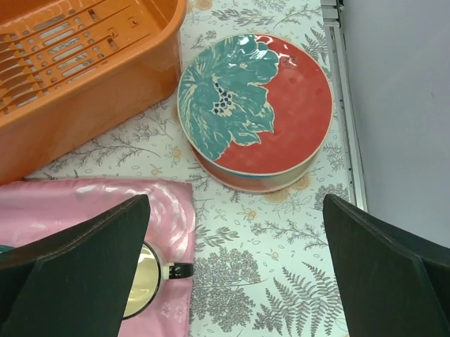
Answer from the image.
- Operator check: the cream mug located at (154, 272) left or right of TCP?
- left
- What distance along the pointing axis separates the jaws from the cream mug located at (154, 272)? In centimeters, please.
- 4.2 centimetres
